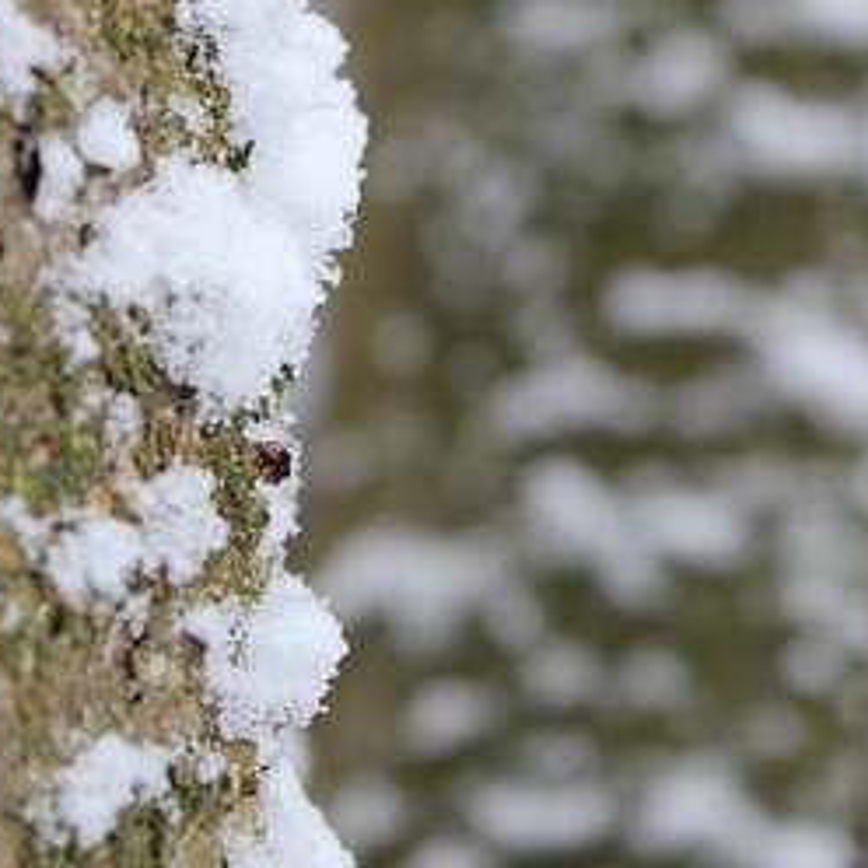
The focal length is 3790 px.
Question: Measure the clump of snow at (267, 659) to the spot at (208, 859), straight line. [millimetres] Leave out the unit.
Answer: 25

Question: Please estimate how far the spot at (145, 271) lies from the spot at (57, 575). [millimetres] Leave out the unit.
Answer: 37

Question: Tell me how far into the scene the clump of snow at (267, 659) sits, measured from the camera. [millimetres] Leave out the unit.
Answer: 463

